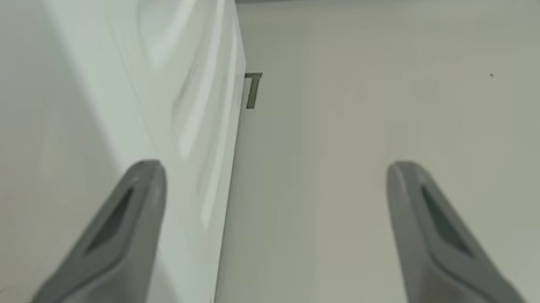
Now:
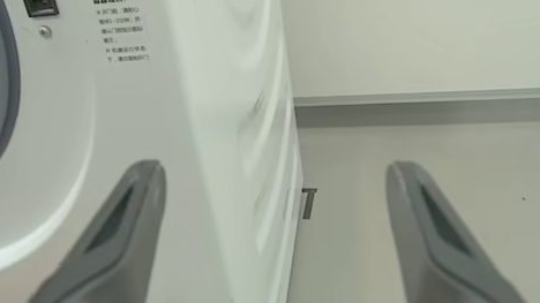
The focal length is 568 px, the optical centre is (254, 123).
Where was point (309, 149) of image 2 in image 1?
[251, 27]
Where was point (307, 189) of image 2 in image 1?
[251, 74]
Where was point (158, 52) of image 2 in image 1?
out of view
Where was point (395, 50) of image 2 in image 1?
out of view
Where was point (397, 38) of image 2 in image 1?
out of view
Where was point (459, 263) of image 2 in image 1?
on the gripper
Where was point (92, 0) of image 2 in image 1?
out of view
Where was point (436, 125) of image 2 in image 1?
out of view
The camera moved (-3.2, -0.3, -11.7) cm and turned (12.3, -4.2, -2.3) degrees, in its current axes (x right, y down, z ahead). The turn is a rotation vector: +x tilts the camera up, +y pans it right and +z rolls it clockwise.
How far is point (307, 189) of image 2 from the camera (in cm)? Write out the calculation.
In image 1: (251, 74)
Lens distortion: small
With the camera's turn undone = (251, 74) rotated by (-12.3, 4.2, 2.3) degrees = (292, 197)
Parallax in x = 292 − 307 = -15 px
Pixels from centre = 292 − 254 = 38 px
Depth = (focal length × move right − pixels from centre × move ahead) ÷ parallax = (568 × (-3.2) − 38 × (-11.7)) ÷ (-15) = (-1817.6 − (-444.6)) ÷ (-15) = -1373 ÷ (-15) = 91.5 cm
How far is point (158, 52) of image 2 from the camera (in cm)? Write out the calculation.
In image 1: out of view, so can't triangulate
Estimated depth ≈ 35.8 cm
